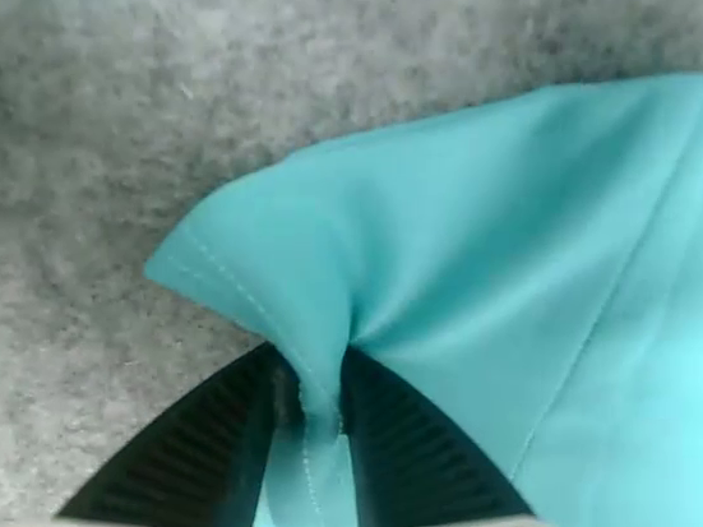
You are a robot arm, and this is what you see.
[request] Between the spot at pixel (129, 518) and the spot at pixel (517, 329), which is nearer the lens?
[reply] The spot at pixel (129, 518).
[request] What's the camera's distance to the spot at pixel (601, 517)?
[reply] 15.8 cm.
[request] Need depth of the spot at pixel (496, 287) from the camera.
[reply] 13.3 cm.
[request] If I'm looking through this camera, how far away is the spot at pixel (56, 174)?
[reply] 12.0 cm.
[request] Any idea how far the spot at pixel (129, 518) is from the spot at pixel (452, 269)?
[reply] 8.3 cm.
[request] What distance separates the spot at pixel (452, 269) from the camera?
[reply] 13.3 cm.
